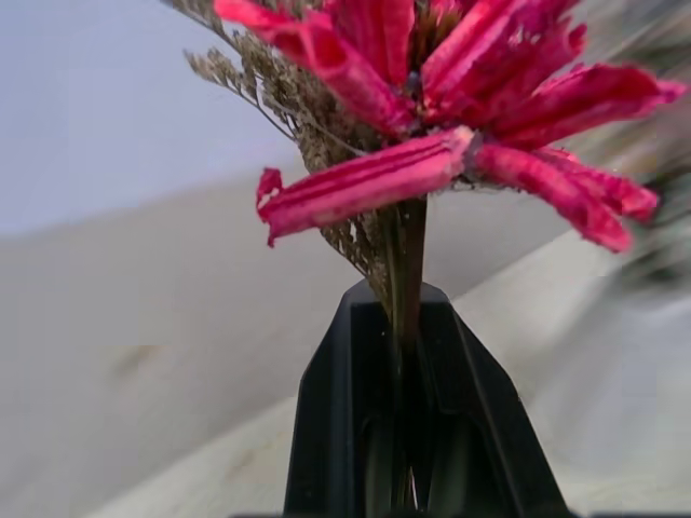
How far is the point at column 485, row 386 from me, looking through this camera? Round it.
6 cm
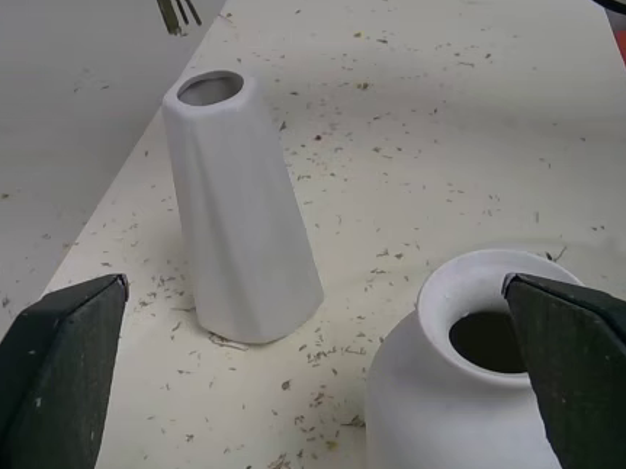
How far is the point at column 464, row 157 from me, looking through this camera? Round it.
42 cm
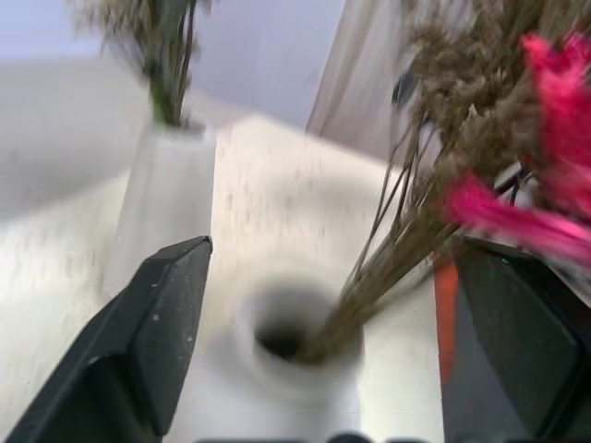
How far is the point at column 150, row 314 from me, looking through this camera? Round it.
6 cm
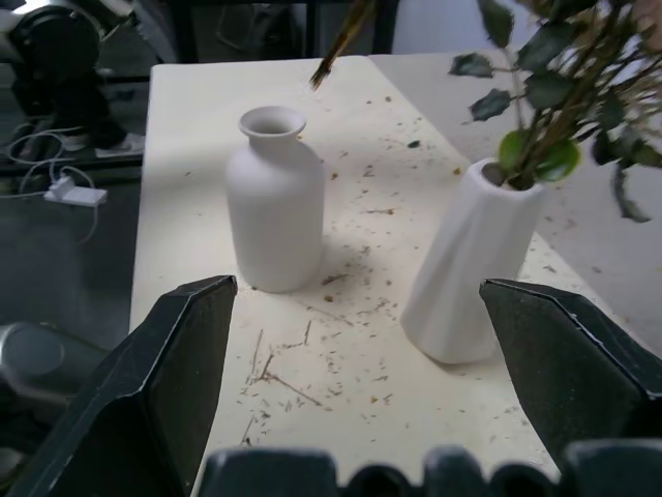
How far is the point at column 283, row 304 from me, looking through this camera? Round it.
34 cm
